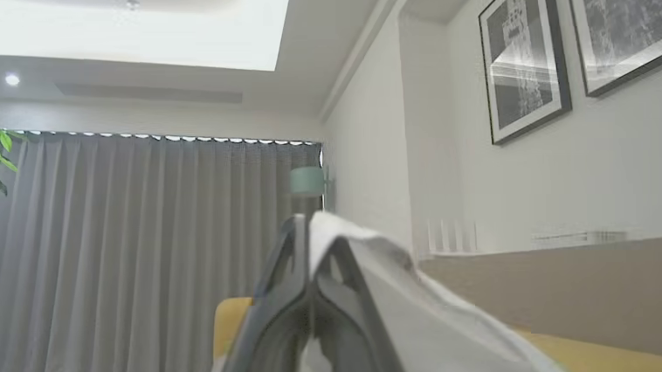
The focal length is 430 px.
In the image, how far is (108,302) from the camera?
3.370m

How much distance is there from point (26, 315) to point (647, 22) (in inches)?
162.11

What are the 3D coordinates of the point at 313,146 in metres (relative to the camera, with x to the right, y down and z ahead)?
(-0.176, -0.383, 4.133)

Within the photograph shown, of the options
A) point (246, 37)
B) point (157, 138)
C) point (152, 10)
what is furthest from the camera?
point (157, 138)

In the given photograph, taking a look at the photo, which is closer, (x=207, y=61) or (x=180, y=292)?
(x=207, y=61)

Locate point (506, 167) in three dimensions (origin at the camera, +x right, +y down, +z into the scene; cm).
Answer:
(71.5, -7.6, 177.9)

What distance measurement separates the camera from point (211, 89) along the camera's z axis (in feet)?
11.683

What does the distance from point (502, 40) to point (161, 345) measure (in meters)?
3.267

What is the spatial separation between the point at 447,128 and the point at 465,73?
10.83 inches

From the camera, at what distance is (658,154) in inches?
44.67

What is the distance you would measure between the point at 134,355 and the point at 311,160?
7.451 feet

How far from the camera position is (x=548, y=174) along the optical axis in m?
1.536

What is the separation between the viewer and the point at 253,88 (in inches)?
139.92

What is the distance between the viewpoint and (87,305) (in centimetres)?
333.3

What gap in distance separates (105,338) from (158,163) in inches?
59.72

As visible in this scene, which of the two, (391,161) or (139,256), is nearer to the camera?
(391,161)

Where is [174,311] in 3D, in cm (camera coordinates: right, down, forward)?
(-131.3, 105.2, 348.9)

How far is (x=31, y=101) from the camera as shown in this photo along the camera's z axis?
11.560ft

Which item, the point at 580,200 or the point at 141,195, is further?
the point at 141,195

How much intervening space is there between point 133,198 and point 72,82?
105.9 cm

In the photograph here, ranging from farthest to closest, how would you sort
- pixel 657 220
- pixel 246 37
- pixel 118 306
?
pixel 118 306 > pixel 246 37 > pixel 657 220

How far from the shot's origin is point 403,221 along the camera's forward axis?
2123 mm

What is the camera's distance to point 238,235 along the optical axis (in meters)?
3.756
